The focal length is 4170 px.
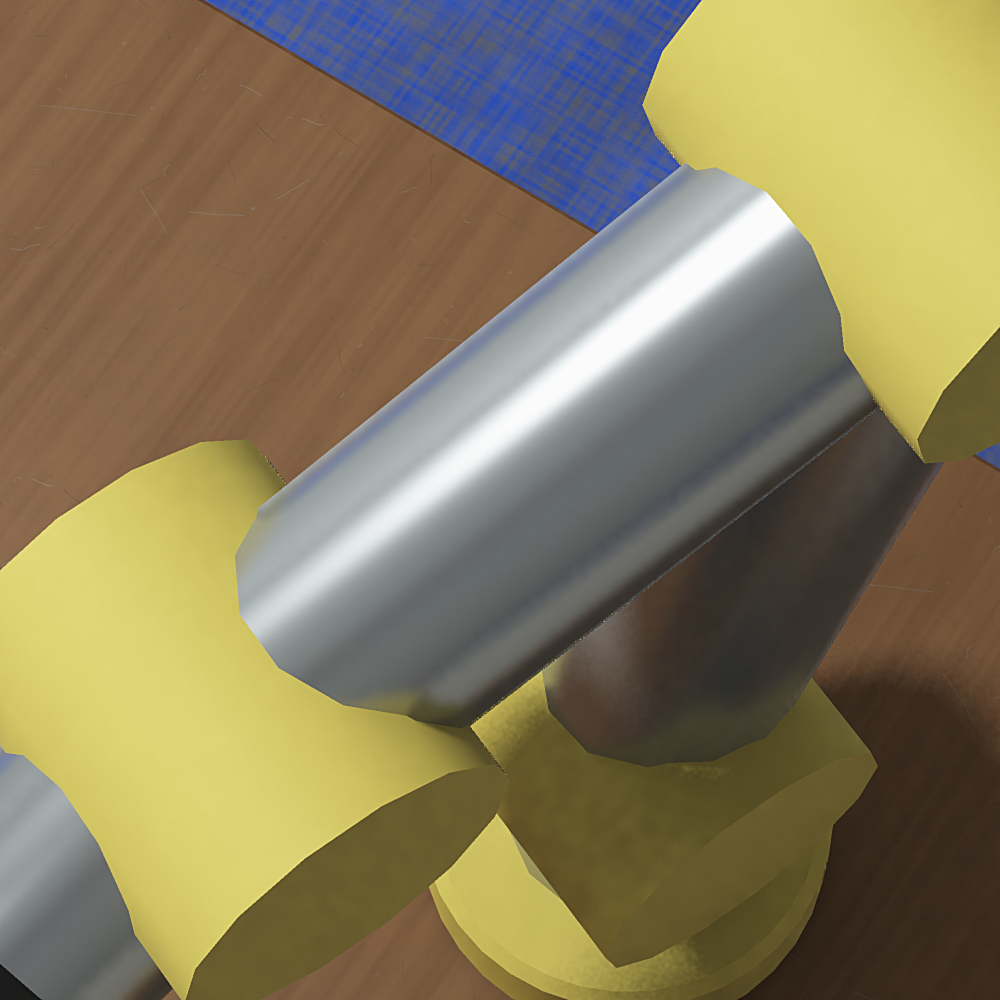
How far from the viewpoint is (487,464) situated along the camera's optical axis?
3.095 ft

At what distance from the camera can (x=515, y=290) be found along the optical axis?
1.34 metres

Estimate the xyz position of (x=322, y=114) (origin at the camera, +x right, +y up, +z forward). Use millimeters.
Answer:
(-58, 126, 1365)

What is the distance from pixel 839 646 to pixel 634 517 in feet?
1.19

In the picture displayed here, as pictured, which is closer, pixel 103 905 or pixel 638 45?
pixel 103 905

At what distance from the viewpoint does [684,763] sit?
1115mm

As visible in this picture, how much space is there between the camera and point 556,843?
3.720ft

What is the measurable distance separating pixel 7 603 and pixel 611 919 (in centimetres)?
22.8

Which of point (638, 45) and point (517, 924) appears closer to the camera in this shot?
point (517, 924)

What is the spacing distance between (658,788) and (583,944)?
0.403 ft

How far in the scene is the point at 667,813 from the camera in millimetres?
1114

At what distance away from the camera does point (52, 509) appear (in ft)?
4.31

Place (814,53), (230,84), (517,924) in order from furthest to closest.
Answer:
(230,84) → (517,924) → (814,53)

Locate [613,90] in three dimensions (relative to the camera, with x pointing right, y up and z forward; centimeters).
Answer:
(5.6, 20.2, 205.2)

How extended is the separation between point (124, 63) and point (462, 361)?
1.449ft

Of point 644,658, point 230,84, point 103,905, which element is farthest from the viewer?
point 230,84

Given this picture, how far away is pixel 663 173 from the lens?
6.678 ft

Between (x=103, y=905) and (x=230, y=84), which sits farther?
(x=230, y=84)

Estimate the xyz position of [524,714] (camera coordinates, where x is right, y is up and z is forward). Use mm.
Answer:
(7, -58, 1132)

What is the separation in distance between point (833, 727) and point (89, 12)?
1.311ft

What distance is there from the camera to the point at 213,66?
1.37 meters

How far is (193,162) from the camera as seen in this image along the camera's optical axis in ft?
4.46

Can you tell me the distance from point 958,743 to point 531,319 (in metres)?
0.38
